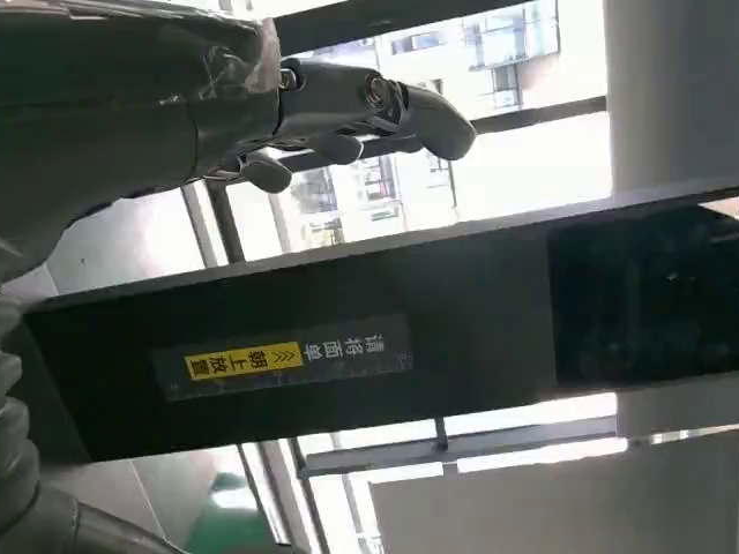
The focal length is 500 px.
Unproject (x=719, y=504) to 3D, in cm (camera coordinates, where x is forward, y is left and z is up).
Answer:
(207.8, -146.2, -95.4)

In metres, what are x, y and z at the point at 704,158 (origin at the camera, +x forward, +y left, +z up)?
(1.841, -1.235, 0.436)

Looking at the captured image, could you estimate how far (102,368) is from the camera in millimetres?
402

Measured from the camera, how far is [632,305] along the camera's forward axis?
0.37 metres

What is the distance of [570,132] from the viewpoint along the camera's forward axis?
229.2cm

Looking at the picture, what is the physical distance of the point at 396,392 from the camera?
39.9cm

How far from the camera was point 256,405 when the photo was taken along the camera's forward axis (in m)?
0.41

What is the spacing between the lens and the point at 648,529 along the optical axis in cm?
210.9

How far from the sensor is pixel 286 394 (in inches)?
15.85

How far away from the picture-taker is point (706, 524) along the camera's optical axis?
209.3 centimetres

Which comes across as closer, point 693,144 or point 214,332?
point 214,332

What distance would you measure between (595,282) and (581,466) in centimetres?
204.1

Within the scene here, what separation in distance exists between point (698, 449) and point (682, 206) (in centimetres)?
219.4

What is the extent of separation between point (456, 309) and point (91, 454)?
34.4 centimetres

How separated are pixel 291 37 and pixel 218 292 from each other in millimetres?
2063

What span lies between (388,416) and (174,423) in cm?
18.2

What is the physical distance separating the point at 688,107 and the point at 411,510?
1933mm

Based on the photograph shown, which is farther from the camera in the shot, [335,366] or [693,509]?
[693,509]

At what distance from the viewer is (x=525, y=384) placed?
0.39 meters

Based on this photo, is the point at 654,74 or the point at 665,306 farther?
the point at 654,74

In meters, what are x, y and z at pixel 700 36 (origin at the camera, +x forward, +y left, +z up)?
(1.739, -1.151, 0.839)
